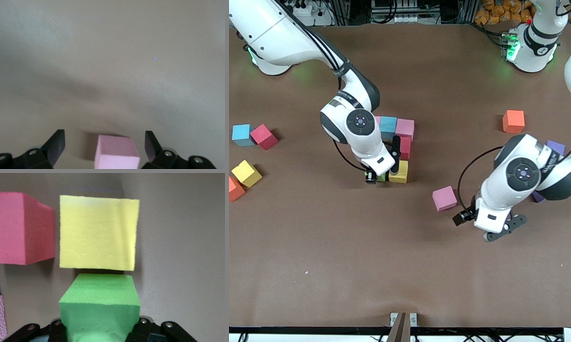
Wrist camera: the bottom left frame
What's the as-the-crow-flies distance from the green block at pixel (100,308) to pixel (161,184)?
It comes to 15.2cm.

Can you tell how much farther the camera is from pixel (45,241) than from the green block at pixel (100,308)?
Depth difference is 5.0cm.

Camera-to-crimson block at pixel (24,227) range?
The camera is 10.9cm from the crimson block at pixel (24,227).

Estimate the distance that separates pixel (45,241) and the yellow block at pixel (97,232).
Straight line: 7.1cm.

Compute the depth of pixel (89,180) in camera coordinates.
16.0cm or so.

please estimate depth for the yellow block at pixel (97,232)
The depth is 10.8cm.

Next, the distance between pixel (159,259) and the crimson block at pixel (24,227).
Approximately 14.7cm.

How far is pixel (151,213) from where the picture was taken?
It's about 16.4cm away.

